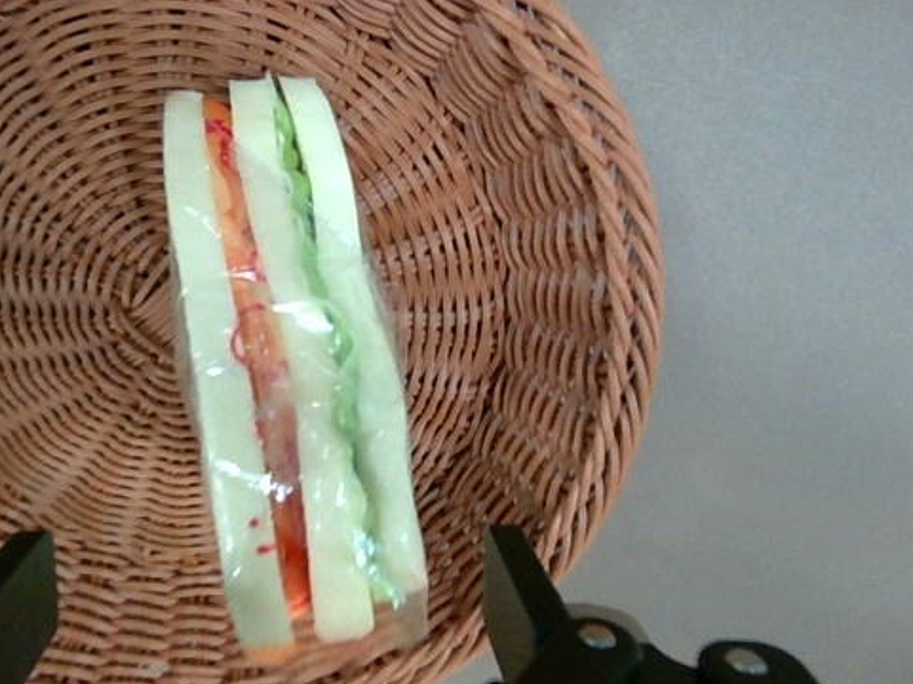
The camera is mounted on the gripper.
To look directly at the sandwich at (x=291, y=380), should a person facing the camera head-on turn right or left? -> Right
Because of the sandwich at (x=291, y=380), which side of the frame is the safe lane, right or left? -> Right
